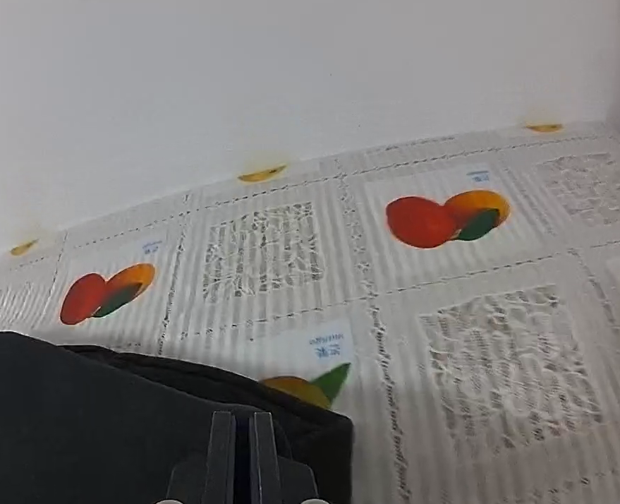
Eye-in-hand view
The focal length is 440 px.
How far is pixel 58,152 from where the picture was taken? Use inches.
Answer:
12.7 in
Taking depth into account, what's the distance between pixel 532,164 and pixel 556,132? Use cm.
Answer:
6.4 cm
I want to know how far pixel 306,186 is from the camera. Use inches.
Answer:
12.7 in
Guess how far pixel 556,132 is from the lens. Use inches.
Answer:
12.5 in
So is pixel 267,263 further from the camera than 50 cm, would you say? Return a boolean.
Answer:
false
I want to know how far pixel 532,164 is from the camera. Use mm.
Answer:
290 mm
